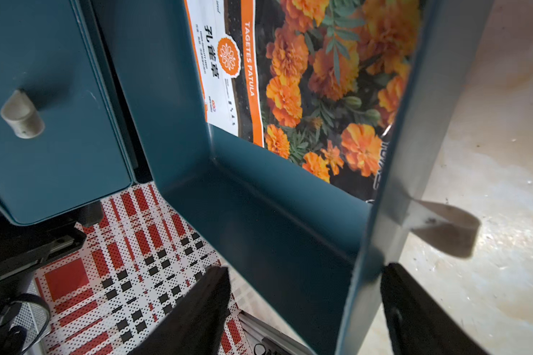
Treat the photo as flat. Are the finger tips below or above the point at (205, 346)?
Above.
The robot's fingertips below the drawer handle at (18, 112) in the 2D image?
Yes.
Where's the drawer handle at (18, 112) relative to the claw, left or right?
Left.
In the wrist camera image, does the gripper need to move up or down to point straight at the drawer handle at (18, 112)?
Up.
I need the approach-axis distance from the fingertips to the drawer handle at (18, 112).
Roughly 2.4 inches.
